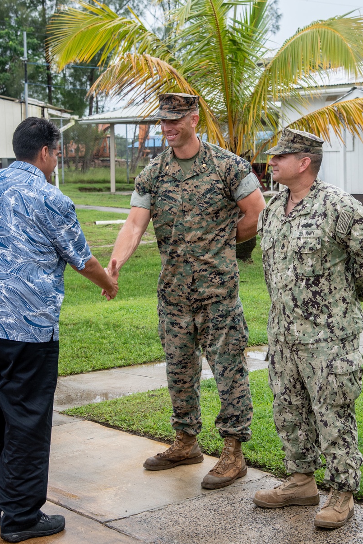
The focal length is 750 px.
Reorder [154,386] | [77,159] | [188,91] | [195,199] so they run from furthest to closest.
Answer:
[77,159] > [188,91] > [154,386] > [195,199]

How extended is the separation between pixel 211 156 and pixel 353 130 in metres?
8.88

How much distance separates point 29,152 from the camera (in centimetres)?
363

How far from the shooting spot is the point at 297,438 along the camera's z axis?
387 cm

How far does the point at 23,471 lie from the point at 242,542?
107 centimetres

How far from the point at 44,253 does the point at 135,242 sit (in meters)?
0.99

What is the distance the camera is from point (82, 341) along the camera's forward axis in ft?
25.8

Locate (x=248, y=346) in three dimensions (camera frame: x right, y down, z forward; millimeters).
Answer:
(677, 746, 7600)

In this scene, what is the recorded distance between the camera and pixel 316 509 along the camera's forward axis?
12.8 feet

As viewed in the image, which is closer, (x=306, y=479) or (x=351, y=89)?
(x=306, y=479)

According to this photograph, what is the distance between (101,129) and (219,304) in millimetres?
33364

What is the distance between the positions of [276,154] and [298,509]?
71.6 inches

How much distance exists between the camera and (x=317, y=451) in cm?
395

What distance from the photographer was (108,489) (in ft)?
13.8

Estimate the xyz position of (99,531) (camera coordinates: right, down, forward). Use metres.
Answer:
(-0.39, 1.25, 3.65)

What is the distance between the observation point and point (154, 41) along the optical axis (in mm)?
11832

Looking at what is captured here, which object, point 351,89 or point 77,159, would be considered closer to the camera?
point 351,89

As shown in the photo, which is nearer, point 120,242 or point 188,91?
point 120,242

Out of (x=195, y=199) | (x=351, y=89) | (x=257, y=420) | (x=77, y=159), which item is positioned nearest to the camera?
(x=195, y=199)

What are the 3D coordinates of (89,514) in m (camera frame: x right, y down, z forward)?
(-0.47, 1.24, 3.86)

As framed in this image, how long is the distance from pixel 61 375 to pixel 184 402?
8.18 feet

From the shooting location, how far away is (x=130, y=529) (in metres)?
3.67

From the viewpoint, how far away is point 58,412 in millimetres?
5661
